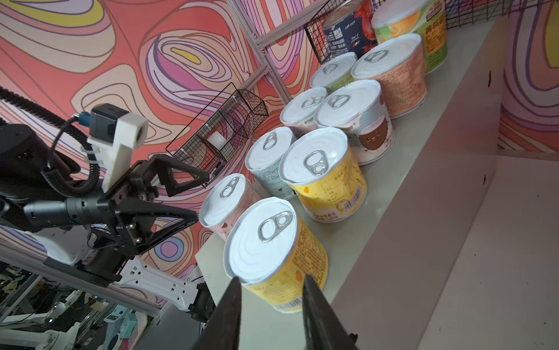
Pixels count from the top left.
[request] Determine whether point <311, 201> or point <215, 69> is closer to the camera.
[reply] point <311, 201>
[request] From where the camera is, is point <493, 309> the more distant one compared to point <100, 111>? Answer yes or no.
[reply] yes
[request] farther from camera: point <64, 65> or point <491, 94>?
[reply] point <64, 65>
[request] Depth estimate for point <125, 51>, please. I need it in mm.
[reply] 620mm
[request] What is the distance between point <215, 69> and point <125, 51>, measured point to point (mm)?
[reply] 288mm
